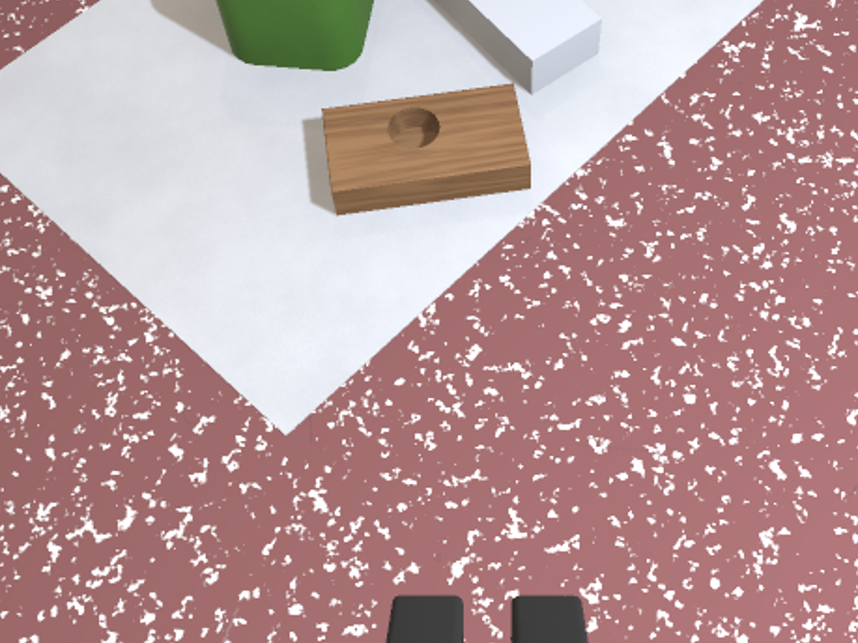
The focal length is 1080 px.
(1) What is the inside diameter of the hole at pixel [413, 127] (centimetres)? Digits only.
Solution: 2.1
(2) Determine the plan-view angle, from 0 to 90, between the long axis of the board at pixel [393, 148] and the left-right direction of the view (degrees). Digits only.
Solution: 7
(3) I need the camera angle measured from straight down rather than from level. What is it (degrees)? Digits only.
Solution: 30
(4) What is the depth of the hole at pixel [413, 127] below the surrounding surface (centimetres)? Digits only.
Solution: 1.2
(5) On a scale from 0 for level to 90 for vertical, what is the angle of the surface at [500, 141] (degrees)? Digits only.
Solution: 0
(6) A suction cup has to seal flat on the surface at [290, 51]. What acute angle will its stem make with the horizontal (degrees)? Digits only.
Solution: 0
